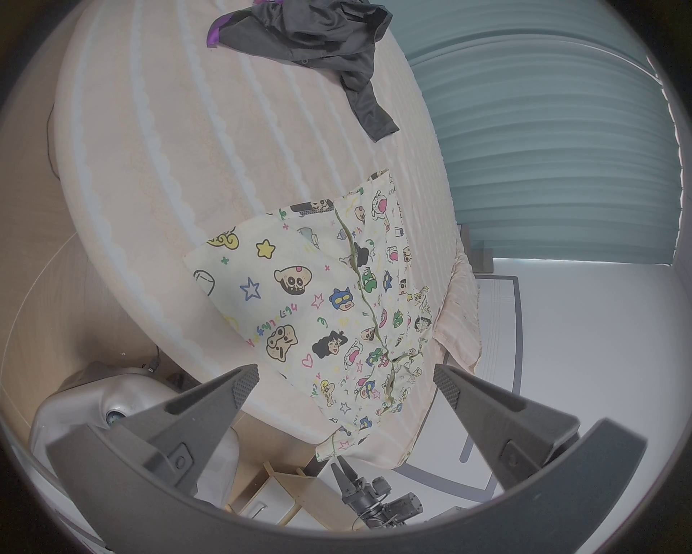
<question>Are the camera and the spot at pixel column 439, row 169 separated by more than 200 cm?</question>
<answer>no</answer>
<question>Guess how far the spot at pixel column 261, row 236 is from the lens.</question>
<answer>~20 cm</answer>
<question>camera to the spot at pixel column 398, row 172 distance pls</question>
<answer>~47 cm</answer>
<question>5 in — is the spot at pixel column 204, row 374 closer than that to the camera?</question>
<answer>no</answer>
